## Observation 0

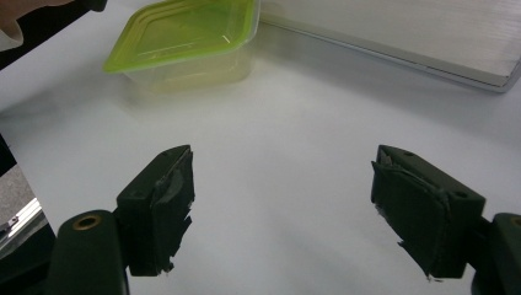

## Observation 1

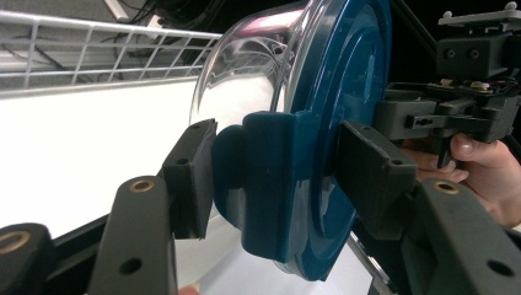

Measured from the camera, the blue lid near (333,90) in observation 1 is 10.2cm away.
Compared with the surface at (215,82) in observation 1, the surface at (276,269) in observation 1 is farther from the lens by 31.5cm.
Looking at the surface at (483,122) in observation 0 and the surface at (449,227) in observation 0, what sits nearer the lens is the surface at (449,227) in observation 0.
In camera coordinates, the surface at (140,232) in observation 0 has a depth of 6.8cm.
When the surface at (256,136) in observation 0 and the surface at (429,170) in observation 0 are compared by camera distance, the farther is the surface at (256,136) in observation 0.
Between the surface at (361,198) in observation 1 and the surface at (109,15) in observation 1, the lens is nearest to the surface at (361,198) in observation 1.
